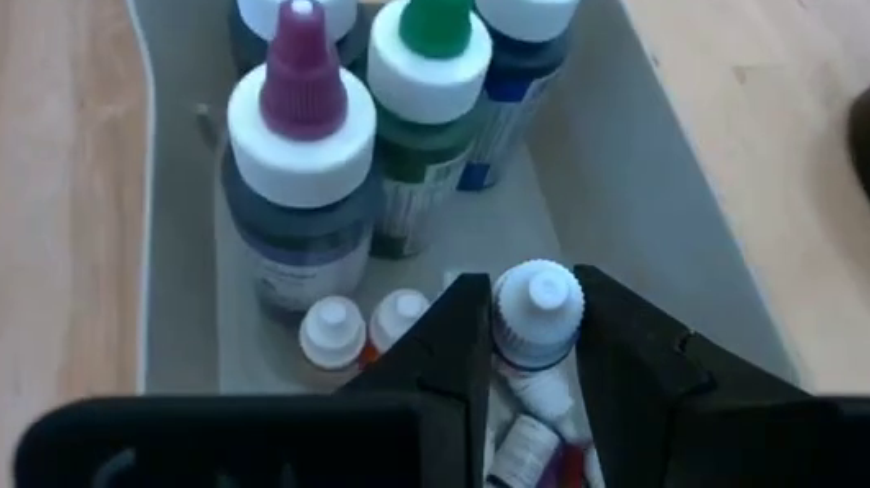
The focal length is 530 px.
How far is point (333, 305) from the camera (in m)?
0.14
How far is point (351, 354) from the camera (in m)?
0.13
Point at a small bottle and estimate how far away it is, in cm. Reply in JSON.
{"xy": [431, 40], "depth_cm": 11.0}
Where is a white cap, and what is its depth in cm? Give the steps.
Location: (333, 326)
Endpoints: (331, 297), (331, 369)
Size in the image = 369 − 297 = 72 px
True size ≈ 1.8 cm
Depth = focal length × true size ÷ size in the image = 530 × 1.8 ÷ 72 = 13.2 cm
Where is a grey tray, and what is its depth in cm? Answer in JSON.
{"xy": [602, 202], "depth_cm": 18.3}
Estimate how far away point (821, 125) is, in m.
0.28
